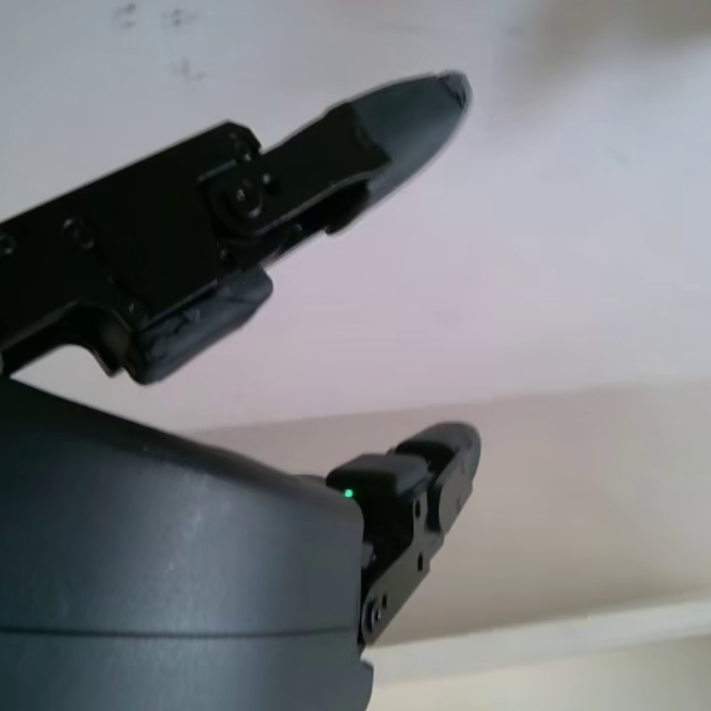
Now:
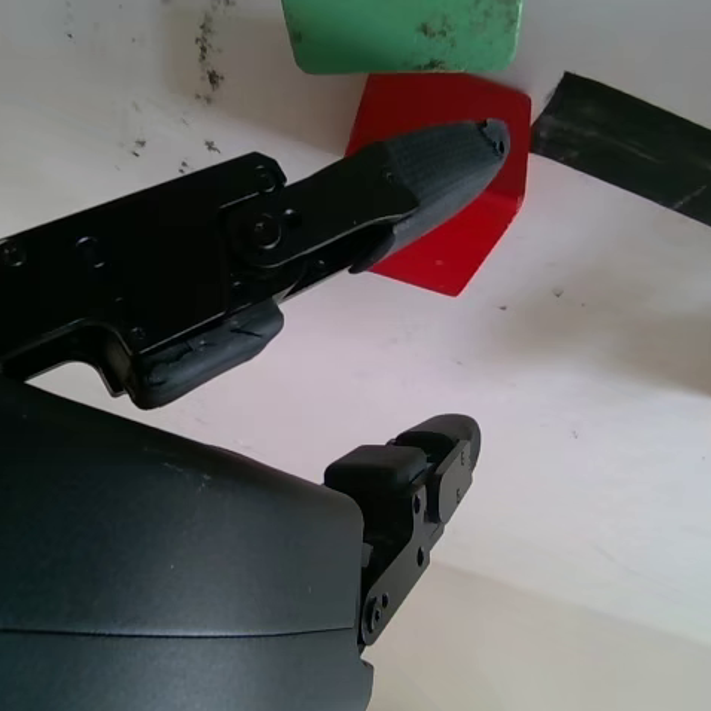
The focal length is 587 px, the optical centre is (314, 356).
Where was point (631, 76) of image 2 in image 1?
out of view
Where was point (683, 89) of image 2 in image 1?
out of view
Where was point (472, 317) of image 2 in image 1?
[485, 63]
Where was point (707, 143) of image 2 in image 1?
out of view
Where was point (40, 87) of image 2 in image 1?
out of view
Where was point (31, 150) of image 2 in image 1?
[35, 75]
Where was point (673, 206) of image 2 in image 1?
out of view
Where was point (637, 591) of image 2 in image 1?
out of view
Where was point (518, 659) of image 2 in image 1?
[647, 454]
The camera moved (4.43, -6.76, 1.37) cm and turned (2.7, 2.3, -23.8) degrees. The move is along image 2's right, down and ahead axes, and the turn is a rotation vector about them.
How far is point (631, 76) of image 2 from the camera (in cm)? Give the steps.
Match in image 1: out of view, so can't triangulate
Estimated depth: about 16.4 cm
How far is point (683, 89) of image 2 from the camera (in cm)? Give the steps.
Match in image 1: out of view, so can't triangulate
Estimated depth: about 16.4 cm
